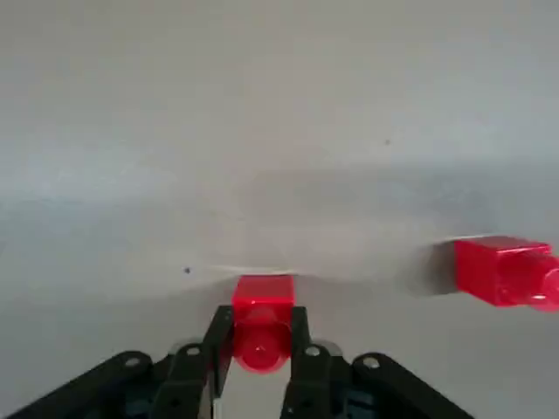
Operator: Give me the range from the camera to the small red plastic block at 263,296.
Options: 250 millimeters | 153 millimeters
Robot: 153 millimeters
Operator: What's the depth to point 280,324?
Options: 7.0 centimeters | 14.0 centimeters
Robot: 14.0 centimeters
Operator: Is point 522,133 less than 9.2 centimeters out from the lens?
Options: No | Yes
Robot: No
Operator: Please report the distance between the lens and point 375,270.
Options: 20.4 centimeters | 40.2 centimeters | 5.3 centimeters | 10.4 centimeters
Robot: 20.4 centimeters
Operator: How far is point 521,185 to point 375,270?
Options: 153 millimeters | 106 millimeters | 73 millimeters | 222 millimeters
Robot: 106 millimeters
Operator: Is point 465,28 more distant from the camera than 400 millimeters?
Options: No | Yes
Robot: No
